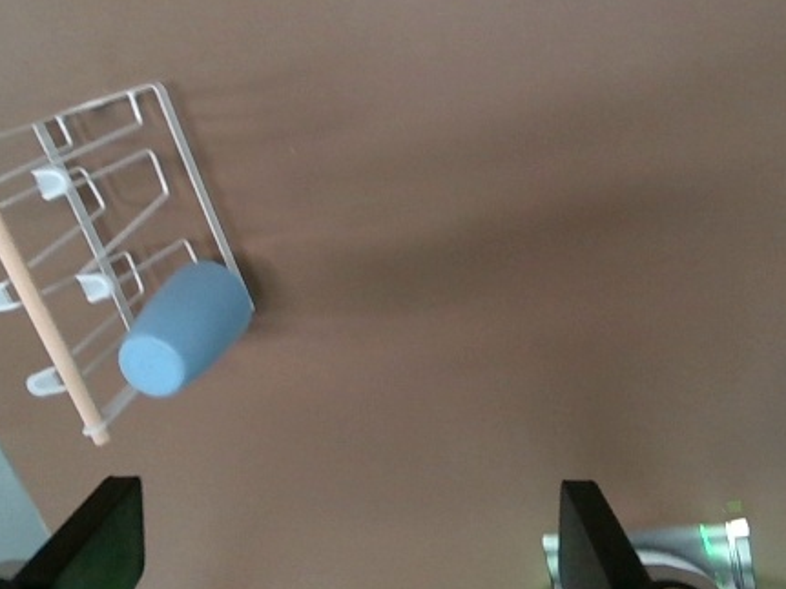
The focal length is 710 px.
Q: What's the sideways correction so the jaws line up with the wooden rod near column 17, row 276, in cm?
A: For the wooden rod near column 17, row 276: 25.9 cm left.
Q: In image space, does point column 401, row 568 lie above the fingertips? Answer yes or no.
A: No.
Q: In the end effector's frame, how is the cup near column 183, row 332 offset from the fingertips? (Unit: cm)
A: The gripper should go 15.4 cm left, 5.2 cm down and 36.6 cm forward.
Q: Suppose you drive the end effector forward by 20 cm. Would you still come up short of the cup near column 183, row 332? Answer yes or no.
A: Yes.
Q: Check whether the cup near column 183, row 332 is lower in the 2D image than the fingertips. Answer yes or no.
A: No.
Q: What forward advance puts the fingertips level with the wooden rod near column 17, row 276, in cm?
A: Approx. 33.1 cm.
